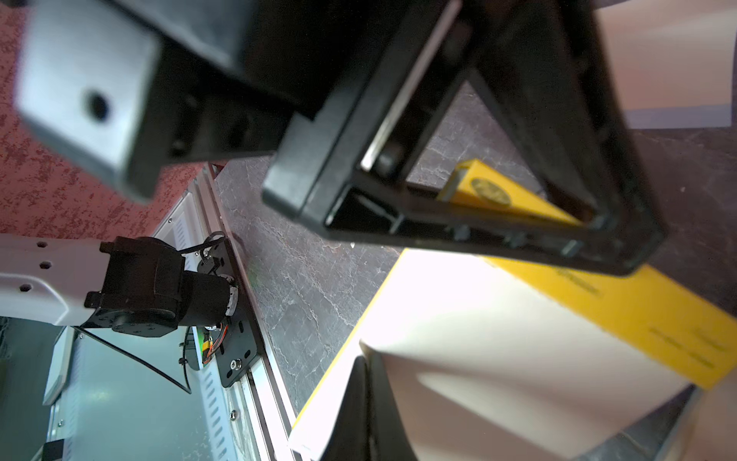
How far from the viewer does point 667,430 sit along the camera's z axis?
147 mm

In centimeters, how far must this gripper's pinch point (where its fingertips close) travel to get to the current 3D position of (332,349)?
19.1

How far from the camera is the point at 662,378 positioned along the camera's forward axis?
7.4 cm

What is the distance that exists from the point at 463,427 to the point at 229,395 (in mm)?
328

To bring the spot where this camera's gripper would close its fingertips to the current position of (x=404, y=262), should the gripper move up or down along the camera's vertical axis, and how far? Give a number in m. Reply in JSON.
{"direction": "up", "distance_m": 0.040}

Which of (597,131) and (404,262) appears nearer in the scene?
(597,131)

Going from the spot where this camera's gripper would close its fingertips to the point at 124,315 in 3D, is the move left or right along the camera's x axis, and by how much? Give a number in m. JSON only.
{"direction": "left", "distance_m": 0.226}

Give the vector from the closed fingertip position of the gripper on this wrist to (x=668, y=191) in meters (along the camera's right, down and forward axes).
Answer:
(0.210, -0.072, 0.082)

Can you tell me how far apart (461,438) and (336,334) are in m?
0.191

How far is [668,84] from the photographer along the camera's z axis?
0.194 m

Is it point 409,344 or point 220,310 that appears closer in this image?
point 409,344

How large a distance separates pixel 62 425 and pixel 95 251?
0.564 metres

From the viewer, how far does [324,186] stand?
0.166ft

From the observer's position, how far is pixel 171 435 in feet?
1.148

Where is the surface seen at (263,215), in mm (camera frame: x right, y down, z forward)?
(-154, -14, 397)

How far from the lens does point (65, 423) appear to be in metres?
0.512

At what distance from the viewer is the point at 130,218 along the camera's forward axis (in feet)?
1.751

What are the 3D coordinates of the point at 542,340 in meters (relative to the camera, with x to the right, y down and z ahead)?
(0.053, 0.032, 0.076)

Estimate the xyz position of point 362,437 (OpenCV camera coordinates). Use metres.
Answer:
(0.000, 0.047, 0.062)

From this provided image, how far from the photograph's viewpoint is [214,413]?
0.324m

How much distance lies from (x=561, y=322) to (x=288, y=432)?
295mm

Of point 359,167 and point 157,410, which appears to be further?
point 157,410

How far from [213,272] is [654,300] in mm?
452

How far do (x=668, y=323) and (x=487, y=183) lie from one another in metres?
0.062

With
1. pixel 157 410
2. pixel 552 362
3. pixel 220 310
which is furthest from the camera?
pixel 157 410

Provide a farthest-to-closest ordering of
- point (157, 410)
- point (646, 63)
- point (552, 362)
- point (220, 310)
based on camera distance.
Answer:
point (157, 410)
point (220, 310)
point (646, 63)
point (552, 362)

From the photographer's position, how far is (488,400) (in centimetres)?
8.9
